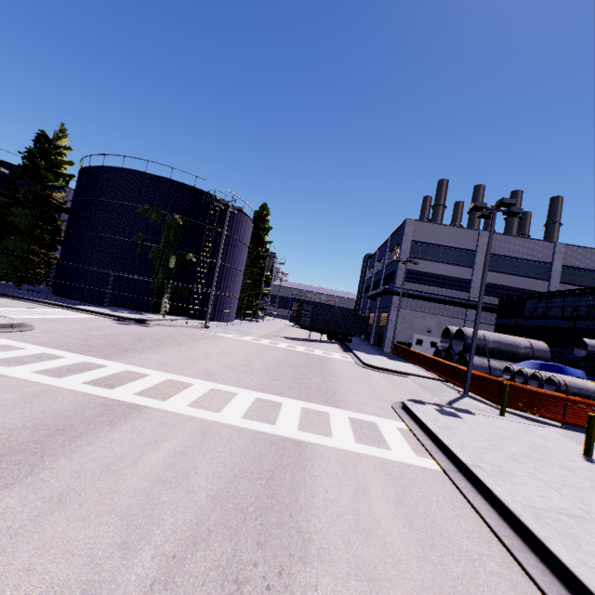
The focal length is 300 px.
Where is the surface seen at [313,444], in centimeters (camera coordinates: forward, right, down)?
(650, 36, 322)

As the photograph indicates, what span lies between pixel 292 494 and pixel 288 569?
53.2 inches

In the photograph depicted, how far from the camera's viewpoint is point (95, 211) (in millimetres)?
26344

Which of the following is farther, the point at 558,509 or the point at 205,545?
the point at 558,509

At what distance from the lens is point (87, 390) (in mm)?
7129

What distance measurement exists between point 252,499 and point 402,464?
11.8 feet

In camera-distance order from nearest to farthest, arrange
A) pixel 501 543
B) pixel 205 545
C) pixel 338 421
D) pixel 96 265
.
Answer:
pixel 205 545 → pixel 501 543 → pixel 338 421 → pixel 96 265

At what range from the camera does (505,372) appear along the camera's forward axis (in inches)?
715

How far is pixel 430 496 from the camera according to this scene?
528cm

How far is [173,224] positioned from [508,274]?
1373 inches

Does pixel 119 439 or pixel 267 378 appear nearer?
pixel 119 439

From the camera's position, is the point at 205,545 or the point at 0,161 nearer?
the point at 205,545

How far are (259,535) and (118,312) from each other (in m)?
22.2

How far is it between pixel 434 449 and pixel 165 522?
20.7 ft

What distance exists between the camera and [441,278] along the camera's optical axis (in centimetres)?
3288

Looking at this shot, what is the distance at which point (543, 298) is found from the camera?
24.0 metres

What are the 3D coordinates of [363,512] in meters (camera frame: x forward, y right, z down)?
(4.48, 0.99, 3.24)

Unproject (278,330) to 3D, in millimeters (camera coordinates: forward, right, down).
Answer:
(36906, -2364, 4094)

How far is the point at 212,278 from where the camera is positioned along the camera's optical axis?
97.7 ft

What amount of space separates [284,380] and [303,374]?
6.80 ft

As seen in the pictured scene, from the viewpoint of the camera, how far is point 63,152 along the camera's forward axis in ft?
98.4

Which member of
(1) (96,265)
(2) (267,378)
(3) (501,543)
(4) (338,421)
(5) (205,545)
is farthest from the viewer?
(1) (96,265)

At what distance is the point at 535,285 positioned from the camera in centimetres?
3222
